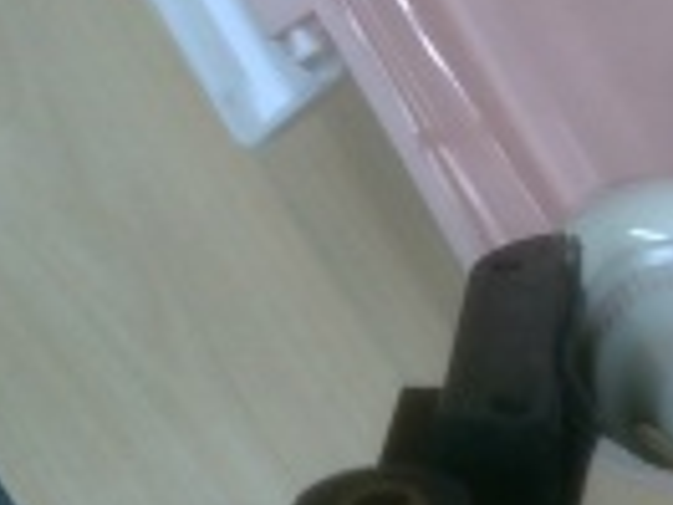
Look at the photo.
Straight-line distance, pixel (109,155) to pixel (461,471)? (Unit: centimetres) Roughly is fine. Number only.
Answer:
25
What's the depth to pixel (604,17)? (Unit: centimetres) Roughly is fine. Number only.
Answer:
27
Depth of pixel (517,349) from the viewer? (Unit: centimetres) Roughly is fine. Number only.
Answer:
8
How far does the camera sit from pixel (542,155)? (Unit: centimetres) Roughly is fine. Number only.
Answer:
28
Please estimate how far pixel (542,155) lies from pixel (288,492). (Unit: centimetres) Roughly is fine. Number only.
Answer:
12
